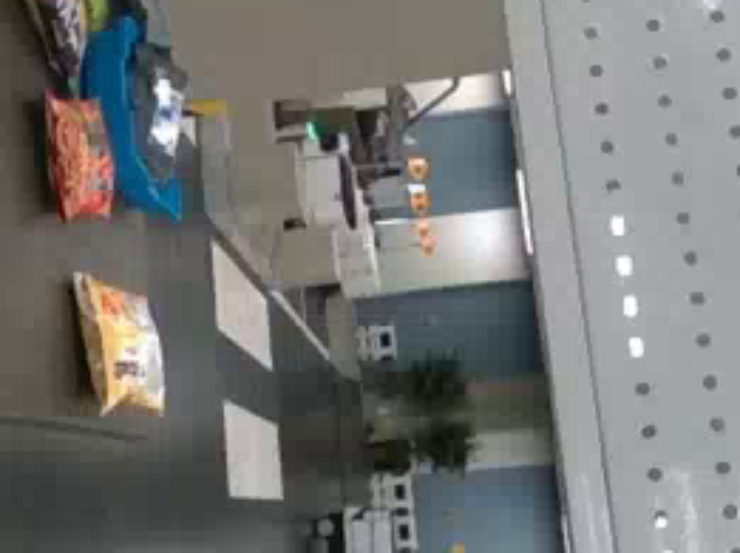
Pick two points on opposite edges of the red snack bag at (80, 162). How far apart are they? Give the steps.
True size ~ 16.1 cm
Edges: (77, 102), (83, 218)
Apparent size = sqrt((83 - 77)**2 + (218 - 102)**2) = 116 px
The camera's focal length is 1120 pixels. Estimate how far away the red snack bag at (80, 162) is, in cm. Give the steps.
Distance = focal length * true size / apparent size = 1120 * 16.1 / 116 = 155.4 cm
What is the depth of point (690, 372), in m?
0.421
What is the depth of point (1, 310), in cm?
125.8
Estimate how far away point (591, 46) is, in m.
0.448
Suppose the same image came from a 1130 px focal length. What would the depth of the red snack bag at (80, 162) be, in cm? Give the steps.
Distance = focal length * true size / apparent size = 1130 * 16.1 / 116 = 156.8 cm
